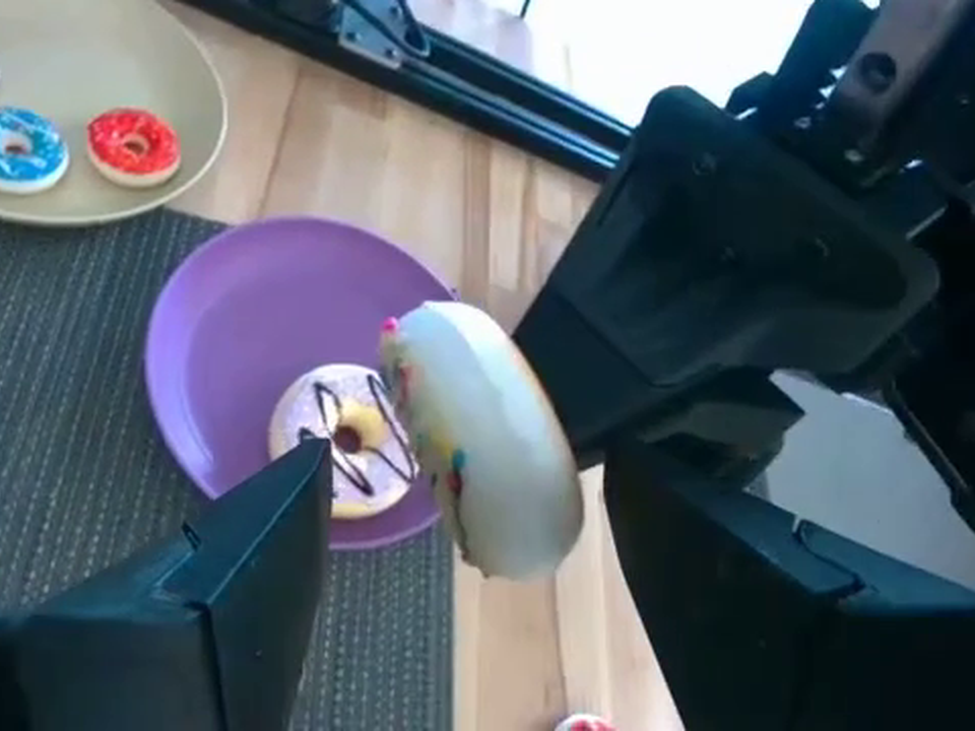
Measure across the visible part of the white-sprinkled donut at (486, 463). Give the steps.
Real size ≈ 2.5 cm
Edge pixels: (422, 466), (554, 408)
Size in pixels = √((554 - 422)² + (466 - 408)²) = 144 px
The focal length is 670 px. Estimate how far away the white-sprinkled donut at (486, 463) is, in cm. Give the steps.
Depth = focal length × real size / size in pixels = 670 × 2.5 / 144 = 11.6 cm
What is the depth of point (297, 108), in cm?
47.1
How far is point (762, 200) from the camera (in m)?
0.119
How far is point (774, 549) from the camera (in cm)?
6.9
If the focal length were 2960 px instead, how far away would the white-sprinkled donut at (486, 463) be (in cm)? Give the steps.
Depth = focal length × real size / size in pixels = 2960 × 2.5 / 144 = 51.4 cm
